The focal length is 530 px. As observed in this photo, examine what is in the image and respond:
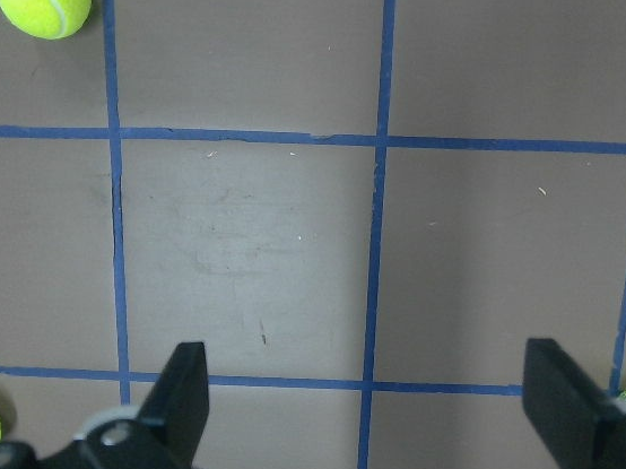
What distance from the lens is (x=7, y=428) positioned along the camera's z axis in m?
0.548

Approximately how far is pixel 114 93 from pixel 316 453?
397 mm

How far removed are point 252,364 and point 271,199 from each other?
165mm

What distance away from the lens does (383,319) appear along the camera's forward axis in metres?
0.505

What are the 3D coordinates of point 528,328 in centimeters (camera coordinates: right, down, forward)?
(20.5, 9.0, 50.1)

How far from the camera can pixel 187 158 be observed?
0.479 meters

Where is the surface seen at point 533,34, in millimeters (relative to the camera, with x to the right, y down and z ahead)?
(189, -171, 443)

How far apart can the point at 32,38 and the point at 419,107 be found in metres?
0.343

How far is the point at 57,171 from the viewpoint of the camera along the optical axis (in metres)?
0.486

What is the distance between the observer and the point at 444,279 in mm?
494

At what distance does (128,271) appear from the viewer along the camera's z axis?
1.657ft

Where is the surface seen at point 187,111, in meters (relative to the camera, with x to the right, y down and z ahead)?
(-0.112, -0.109, 0.469)

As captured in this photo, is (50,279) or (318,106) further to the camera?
(50,279)

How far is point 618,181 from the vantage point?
1.532ft

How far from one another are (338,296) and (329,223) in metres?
0.072

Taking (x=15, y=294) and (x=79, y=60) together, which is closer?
(x=79, y=60)

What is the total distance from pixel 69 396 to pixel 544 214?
19.36 inches

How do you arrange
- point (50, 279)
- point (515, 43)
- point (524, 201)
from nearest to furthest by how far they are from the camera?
point (515, 43) < point (524, 201) < point (50, 279)

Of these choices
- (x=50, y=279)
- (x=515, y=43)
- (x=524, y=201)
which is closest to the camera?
(x=515, y=43)

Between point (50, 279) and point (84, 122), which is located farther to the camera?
point (50, 279)

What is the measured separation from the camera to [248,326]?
512mm

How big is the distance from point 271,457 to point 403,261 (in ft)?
0.796

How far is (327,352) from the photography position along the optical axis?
20.28 inches
